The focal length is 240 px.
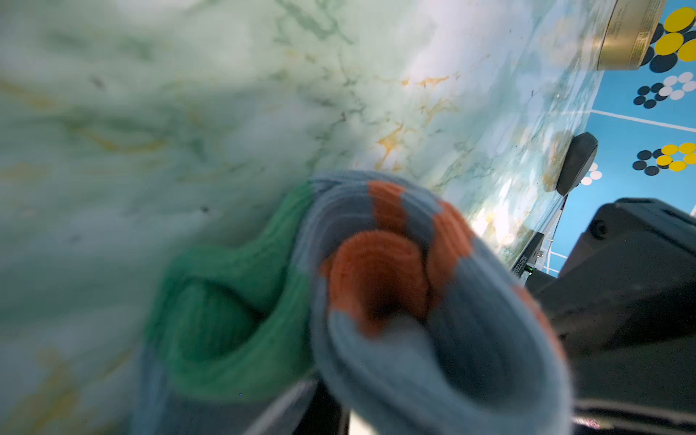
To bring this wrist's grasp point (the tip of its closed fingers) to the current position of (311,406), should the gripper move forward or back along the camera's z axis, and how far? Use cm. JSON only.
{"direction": "back", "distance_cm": 3.4}

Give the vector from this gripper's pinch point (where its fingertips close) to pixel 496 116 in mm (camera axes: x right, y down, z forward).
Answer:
(78, -96, 46)

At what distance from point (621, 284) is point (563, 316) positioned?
0.063ft

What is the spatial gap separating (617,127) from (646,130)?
3.9 cm

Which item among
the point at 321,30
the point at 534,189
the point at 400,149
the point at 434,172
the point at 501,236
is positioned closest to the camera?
the point at 321,30

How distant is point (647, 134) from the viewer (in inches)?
16.67

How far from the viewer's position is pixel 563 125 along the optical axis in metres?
0.287

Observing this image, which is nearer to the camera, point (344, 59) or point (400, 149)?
point (344, 59)

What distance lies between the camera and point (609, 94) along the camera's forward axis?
0.431 meters

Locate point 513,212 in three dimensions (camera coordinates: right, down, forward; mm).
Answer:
(148, 10, 239)

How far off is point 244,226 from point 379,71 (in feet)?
0.179

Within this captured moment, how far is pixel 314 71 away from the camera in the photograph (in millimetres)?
58

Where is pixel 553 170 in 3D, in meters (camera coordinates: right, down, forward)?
(0.261, -0.039, 0.333)

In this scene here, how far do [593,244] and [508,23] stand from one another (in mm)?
102

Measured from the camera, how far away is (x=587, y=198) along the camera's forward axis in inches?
20.65

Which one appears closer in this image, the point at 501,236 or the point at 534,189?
the point at 501,236

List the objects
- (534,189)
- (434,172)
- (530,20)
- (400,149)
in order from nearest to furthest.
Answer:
(400,149) < (434,172) < (530,20) < (534,189)

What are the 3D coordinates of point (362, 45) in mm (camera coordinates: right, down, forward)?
(0, -39, 65)

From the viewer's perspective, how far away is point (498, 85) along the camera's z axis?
0.131 meters

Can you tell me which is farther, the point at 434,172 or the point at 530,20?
the point at 530,20

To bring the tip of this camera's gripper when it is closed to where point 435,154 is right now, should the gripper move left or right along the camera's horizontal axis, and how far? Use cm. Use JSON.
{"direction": "right", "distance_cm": 3.3}

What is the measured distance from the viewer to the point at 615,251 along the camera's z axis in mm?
78

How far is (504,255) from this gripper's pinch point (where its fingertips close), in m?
0.239

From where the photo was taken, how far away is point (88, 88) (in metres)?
0.035

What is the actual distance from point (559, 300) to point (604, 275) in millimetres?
16

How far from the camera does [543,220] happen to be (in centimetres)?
40.1

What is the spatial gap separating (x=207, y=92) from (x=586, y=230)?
140mm
